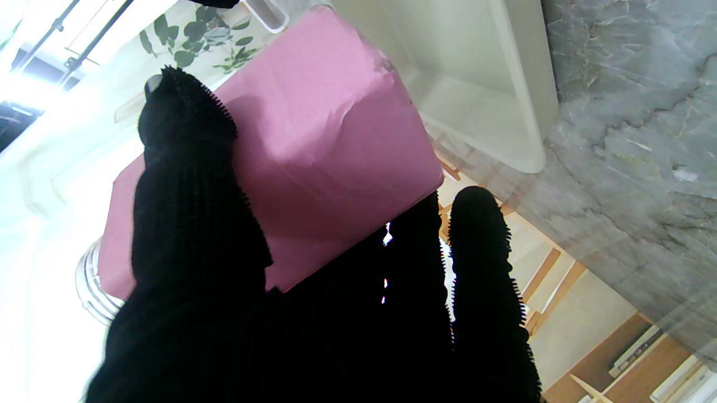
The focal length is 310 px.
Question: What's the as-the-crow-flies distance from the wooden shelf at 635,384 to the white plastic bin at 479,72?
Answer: 14.4 inches

